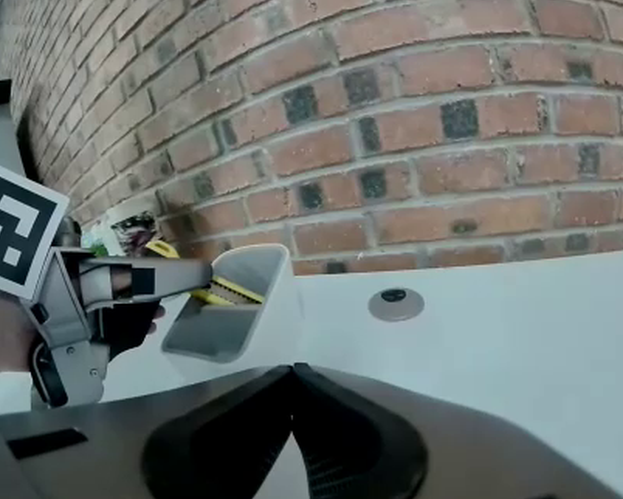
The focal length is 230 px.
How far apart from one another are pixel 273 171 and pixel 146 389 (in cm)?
30.3

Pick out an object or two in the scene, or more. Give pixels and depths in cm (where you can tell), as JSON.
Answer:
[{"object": "knife", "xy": [214, 290], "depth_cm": 20.7}, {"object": "box", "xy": [248, 301]}]

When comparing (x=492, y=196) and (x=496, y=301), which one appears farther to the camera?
(x=492, y=196)

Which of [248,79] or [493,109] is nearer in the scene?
[493,109]

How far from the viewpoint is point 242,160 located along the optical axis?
1.007 feet

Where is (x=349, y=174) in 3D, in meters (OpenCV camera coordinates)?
(0.047, -0.091, 0.277)

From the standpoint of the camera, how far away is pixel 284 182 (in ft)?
1.001

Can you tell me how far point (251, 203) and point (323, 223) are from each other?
11.0cm

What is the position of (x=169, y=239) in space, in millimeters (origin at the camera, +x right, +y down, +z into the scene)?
(-285, -20, 423)

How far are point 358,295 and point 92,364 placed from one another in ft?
0.854

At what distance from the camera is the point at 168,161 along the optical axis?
1.125 feet

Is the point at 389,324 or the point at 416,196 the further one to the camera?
the point at 416,196

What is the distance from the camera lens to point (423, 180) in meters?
0.255

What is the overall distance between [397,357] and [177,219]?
41.1cm

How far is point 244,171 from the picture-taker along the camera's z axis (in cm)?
31.4

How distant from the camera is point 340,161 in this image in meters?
0.274

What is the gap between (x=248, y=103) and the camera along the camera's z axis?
268 millimetres

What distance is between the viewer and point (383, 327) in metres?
0.214
